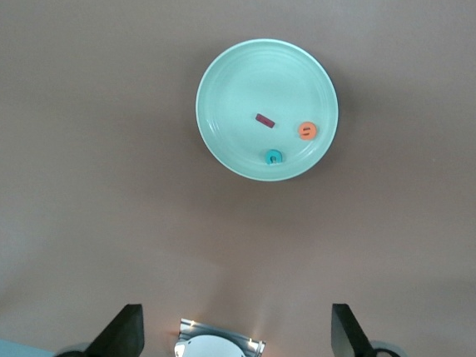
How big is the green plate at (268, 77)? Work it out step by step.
True span ≈ 19.5 cm
Edges: (196, 110), (338, 110)
Apparent span = 338 - 196 = 142 px
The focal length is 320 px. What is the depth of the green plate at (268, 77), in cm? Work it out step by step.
Distance = focal length * true span / apparent span = 320 * 19.5 / 142 = 43.9 cm
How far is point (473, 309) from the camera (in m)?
0.585
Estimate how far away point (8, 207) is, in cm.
61.9
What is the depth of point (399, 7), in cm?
38.5
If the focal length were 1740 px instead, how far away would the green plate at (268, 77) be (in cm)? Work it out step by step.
Distance = focal length * true span / apparent span = 1740 * 19.5 / 142 = 238.9 cm
